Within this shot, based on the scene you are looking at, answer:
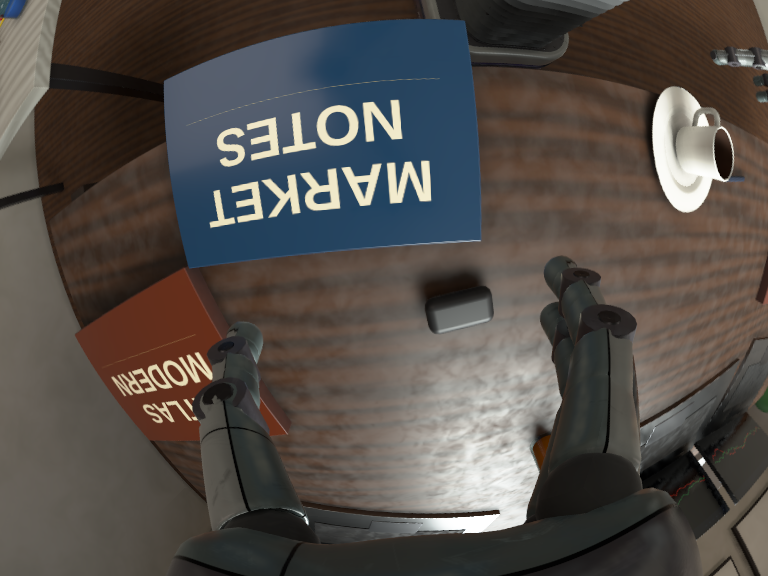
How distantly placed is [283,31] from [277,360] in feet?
3.88

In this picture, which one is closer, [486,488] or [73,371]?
[486,488]

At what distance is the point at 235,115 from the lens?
0.928 feet

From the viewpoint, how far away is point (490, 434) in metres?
0.52

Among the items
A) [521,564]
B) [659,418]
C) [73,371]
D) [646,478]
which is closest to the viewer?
[521,564]

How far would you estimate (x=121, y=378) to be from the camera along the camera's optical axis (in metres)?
0.45

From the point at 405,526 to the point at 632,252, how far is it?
2.878ft

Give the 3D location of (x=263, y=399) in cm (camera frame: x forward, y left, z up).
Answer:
(44.7, 20.4, -18.9)

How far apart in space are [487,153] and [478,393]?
1.247ft

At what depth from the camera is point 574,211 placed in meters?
0.35

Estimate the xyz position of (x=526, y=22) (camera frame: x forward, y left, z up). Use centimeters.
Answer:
(45.7, -35.2, 65.6)

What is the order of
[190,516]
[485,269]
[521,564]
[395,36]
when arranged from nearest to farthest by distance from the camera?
[521,564]
[395,36]
[485,269]
[190,516]

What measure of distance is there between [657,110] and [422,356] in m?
0.57

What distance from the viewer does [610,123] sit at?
294mm

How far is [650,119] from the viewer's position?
280 millimetres

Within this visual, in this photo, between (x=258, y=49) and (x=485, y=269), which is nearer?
(x=258, y=49)

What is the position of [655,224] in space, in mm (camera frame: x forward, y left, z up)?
(346, -466, 109)

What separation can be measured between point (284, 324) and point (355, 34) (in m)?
0.40

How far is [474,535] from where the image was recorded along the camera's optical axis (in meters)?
0.03

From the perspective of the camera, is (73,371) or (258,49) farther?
(73,371)

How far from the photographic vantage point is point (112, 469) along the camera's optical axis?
126.9 centimetres

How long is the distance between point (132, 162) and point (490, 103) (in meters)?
0.53

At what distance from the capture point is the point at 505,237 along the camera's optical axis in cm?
36.7
